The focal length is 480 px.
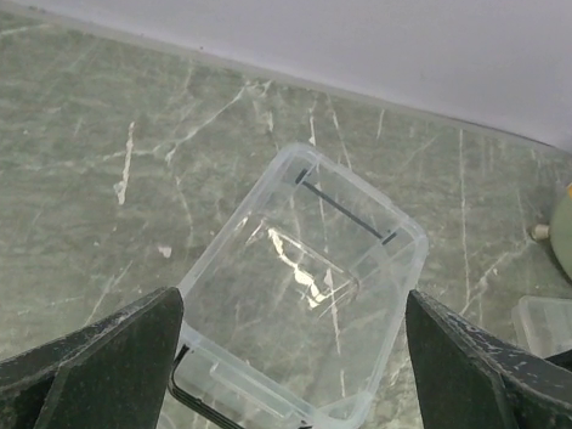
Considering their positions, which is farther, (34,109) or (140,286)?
(34,109)

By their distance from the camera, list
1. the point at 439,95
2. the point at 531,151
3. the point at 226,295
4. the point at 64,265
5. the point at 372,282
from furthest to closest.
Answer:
1. the point at 531,151
2. the point at 439,95
3. the point at 372,282
4. the point at 226,295
5. the point at 64,265

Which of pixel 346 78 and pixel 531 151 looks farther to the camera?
pixel 531 151

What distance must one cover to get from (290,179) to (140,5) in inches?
11.63

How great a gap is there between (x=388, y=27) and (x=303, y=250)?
1.052 ft

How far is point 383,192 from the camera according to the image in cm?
62.8

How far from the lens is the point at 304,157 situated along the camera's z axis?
0.444 meters

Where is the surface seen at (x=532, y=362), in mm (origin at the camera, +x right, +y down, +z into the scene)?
(47, 28, 86)

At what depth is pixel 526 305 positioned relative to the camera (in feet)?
1.941

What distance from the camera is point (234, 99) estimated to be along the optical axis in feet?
1.999

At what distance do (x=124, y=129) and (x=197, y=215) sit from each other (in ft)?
0.409

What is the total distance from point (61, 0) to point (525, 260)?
2.257ft

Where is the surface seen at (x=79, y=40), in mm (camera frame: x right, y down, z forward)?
(-235, -198, 564)

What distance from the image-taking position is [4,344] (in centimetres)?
38.3

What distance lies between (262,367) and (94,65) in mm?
383

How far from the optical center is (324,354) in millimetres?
480

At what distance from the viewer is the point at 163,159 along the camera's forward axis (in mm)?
526

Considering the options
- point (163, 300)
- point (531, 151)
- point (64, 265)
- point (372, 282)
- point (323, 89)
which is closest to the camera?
point (163, 300)

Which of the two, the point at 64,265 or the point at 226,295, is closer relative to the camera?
the point at 64,265

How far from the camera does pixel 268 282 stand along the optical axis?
498 millimetres

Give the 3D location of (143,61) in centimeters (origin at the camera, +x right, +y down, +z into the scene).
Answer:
(-16.8, -18.1, 58.4)

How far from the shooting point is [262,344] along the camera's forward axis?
46.2 cm

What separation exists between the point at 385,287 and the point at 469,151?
0.367m
